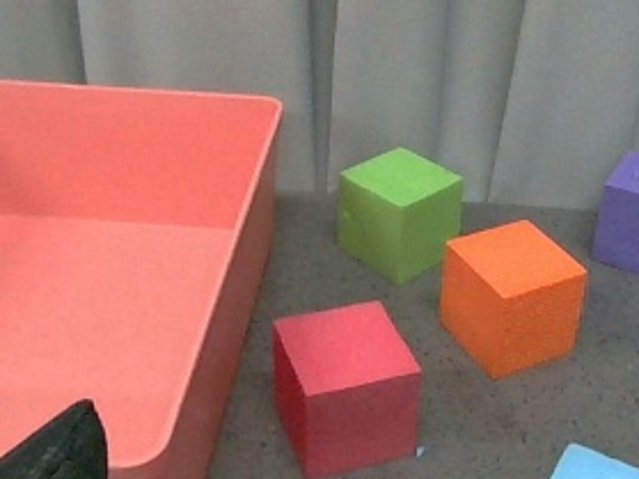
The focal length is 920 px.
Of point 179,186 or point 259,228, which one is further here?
point 179,186

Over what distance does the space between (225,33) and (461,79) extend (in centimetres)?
17.3

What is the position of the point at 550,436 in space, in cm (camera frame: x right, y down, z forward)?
(12.7, 10.8, 48.8)

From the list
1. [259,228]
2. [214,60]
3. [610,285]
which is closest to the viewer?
[259,228]

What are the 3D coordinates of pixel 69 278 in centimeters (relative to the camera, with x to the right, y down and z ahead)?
(-16.2, 2.6, 61.2)

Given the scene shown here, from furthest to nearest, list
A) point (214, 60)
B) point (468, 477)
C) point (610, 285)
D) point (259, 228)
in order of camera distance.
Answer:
point (214, 60), point (610, 285), point (259, 228), point (468, 477)

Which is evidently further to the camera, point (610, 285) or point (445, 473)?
point (610, 285)

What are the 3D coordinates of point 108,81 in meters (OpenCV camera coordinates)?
(-0.154, -0.116, 0.695)

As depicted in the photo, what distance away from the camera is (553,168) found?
68.0 centimetres

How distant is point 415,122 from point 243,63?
13.1 centimetres

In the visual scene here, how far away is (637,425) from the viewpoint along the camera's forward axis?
49.5 cm

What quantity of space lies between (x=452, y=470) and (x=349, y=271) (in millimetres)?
194

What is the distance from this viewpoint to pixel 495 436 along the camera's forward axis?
488 mm

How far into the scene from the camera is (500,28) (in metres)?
0.649

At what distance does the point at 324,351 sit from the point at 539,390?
0.145 metres

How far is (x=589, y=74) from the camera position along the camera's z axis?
0.634 meters

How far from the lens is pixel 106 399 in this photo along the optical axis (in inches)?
20.27

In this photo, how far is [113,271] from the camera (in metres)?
0.620

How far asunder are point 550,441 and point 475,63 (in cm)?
29.8

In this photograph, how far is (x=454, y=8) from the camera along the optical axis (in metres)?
0.643

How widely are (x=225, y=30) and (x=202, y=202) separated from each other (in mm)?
122

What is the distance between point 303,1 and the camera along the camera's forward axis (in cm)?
64.6
